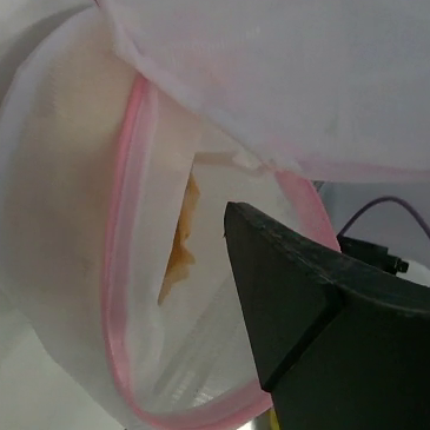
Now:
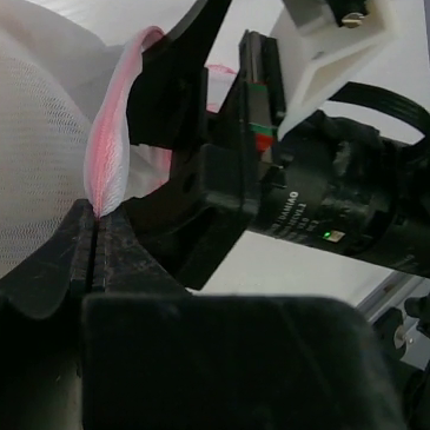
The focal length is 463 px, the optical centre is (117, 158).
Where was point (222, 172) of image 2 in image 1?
moved
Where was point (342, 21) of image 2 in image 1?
moved
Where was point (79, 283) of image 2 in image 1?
on the gripper
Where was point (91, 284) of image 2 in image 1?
on the gripper
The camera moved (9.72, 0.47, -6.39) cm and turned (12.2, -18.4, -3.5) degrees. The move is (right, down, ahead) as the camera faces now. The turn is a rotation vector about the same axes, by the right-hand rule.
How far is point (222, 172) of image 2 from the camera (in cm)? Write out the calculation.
In image 1: it moved, so can't triangulate
Depth by eye ≈ 13.2 cm
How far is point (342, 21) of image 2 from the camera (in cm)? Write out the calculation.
In image 1: it moved, so can't triangulate
Depth by eye ≈ 13.6 cm
